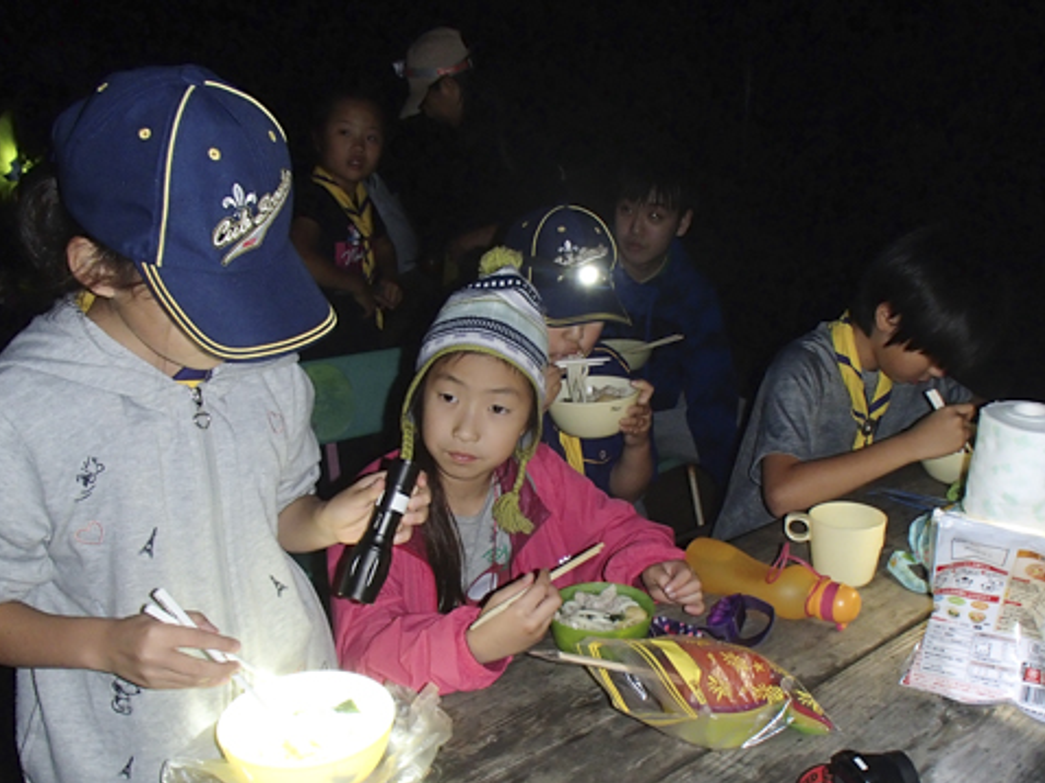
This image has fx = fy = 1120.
In this photo, of the cap with embroidered emblem at column 193, row 206 and the child eating from bowl at column 495, row 508, the more distant one is the child eating from bowl.
The child wearing blue cap at column 143, row 447 is at a depth of 41 inches.
Judging by eye, the striped knit hat at column 499, row 337 is 50 inches from the camera.
The estimated depth of the snack bag at column 705, row 690 from the camera is 39 inches.
A string stretched from pixel column 775, row 425 to the child eating from bowl at column 495, row 508 would measure 23 inches.
The depth at pixel column 630, row 405 is 66 inches.
Looking through the camera, pixel column 775, row 425 is about 69 inches away.
The depth of pixel column 488, row 644 is 42 inches.
